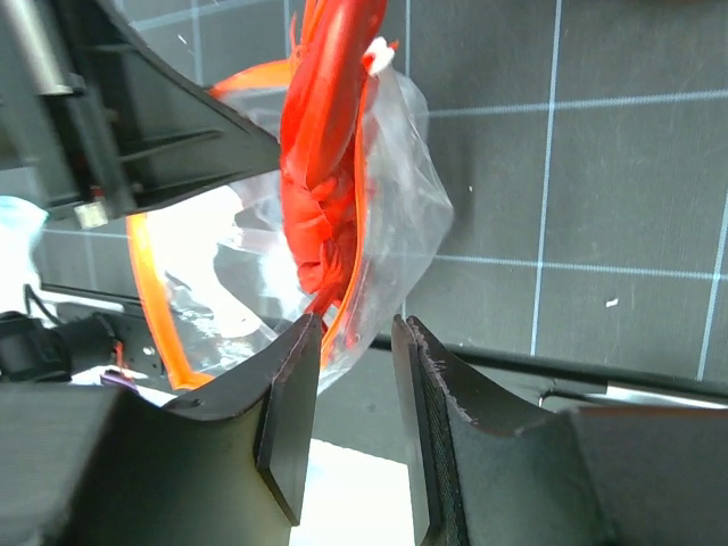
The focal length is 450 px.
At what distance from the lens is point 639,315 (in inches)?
11.78

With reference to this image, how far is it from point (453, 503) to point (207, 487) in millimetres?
36

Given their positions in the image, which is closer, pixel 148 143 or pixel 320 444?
pixel 148 143

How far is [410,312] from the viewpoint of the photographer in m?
0.374

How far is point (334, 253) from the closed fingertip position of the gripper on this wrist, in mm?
44

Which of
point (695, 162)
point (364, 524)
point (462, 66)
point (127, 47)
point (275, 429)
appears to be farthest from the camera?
point (364, 524)

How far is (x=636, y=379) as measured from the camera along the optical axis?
0.307m

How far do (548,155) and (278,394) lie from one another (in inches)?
11.17

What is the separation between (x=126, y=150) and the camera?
17.3cm

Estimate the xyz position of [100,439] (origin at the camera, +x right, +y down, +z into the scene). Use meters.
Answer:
(-0.020, 0.013, 0.033)

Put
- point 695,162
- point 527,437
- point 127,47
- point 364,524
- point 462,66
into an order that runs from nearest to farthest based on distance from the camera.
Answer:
point 527,437
point 127,47
point 695,162
point 462,66
point 364,524

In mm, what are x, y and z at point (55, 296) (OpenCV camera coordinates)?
(-420, 32, 597)

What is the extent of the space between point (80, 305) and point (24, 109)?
51.4 cm

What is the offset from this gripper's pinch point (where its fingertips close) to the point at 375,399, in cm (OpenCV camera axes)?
(1.2, 9.7, 25.3)

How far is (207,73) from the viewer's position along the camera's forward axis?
1.375 feet

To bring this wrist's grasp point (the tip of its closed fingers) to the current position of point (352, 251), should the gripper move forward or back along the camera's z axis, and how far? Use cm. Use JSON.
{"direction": "forward", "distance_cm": 3.8}

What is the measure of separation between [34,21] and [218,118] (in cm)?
7.2

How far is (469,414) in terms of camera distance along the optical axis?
0.220 ft

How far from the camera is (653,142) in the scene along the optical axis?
0.278 m

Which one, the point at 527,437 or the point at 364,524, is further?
the point at 364,524

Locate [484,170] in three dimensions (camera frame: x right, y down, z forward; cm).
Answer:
(8.7, -7.5, 32.6)

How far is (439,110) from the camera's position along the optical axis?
13.07 inches

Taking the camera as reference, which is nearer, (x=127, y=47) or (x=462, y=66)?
(x=127, y=47)

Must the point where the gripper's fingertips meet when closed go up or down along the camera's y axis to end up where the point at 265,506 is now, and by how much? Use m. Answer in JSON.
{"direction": "down", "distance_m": 0.022}

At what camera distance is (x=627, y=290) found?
299mm

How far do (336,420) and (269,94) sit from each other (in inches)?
12.39

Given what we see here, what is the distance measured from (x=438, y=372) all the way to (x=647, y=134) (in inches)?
10.56
